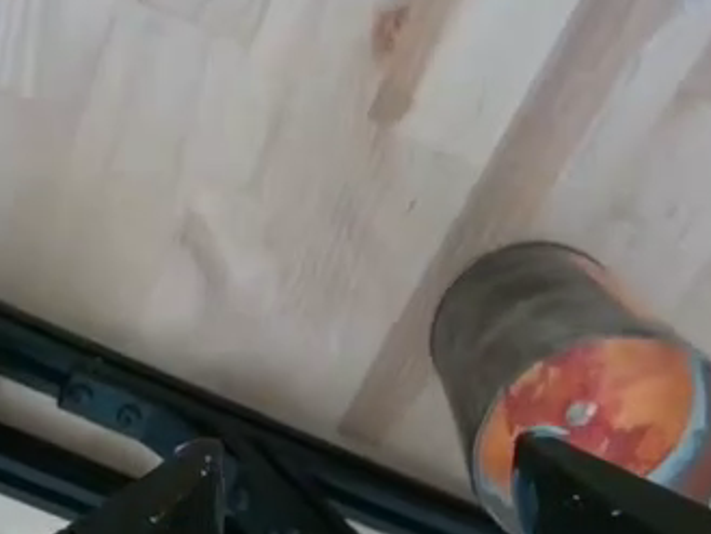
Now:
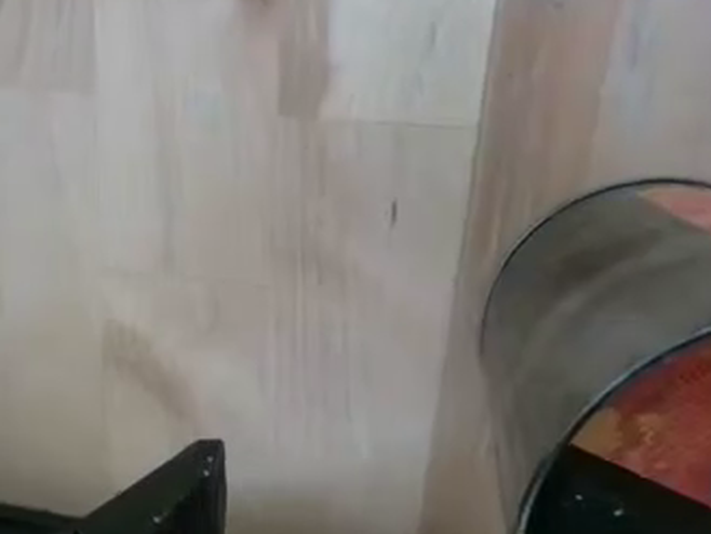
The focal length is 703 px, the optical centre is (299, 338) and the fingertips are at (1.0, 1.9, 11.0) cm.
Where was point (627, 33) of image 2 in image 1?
[581, 152]
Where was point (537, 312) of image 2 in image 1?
[500, 302]
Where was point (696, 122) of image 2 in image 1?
[596, 217]
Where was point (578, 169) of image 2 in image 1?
[527, 220]
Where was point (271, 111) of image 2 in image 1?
[362, 113]
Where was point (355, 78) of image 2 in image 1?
[423, 114]
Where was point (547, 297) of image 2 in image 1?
[508, 296]
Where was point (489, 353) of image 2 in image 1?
[448, 315]
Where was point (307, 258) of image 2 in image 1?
[346, 217]
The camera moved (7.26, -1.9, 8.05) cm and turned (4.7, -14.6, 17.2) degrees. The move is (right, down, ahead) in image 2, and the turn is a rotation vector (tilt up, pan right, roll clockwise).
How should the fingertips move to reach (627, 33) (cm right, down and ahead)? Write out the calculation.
In image 1: (581, 152)
Lens distortion: small
Corrected for the turn = (581, 152) rotated by (-4.7, 14.6, -17.2) degrees = (733, 80)
Disparity in x = 733 − 627 = 106 px
Pixels from centre = 733 − 299 = 434 px
Depth = (focal length × move right − pixels from centre × move ahead) / disparity = (703 × 7.26 − 434 × 8.05) / 106 = (5103.78 − 3493.7) / 106 = 1610.08 / 106 = 15.2 cm
Right of the camera ≈ 7.2 cm
Down from the camera ≈ -6.7 cm
Offset = (right, down, depth) − fingertips = (7.2, -6.7, 15.2) − (1.0, 1.9, 11.0) = (6.2, -8.6, 4.2) cm
Between the fingers? no
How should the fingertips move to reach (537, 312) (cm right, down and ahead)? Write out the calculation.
In image 1: (500, 302)
Lens distortion: small
Corrected for the turn = (500, 302) rotated by (-4.7, 14.6, -17.2) degrees = (696, 266)
Disparity in x = 696 − 537 = 159 px
Pixels from centre = 696 − 299 = 397 px
Depth = (focal length × move right − pixels from centre × move ahead) / disparity = (703 × 7.26 − 397 × 8.05) / 159 = (5103.78 − 3195.85) / 159 = 1907.93 / 159 = 12.0 cm
Right of the camera = (x − centre x) × depth / focal length = (537 − 299) × 12.0 / 703 = 4.1 cm
Down from the camera = (y − centre y) × depth / focal length = (312 − 338) × 12.0 / 703 = -0.4 cm
Offset = (right, down, depth) − fingertips = (4.1, -0.4, 12.0) − (1.0, 1.9, 11.0) = (3.1, -2.3, 1.0) cm
Between the fingers? no
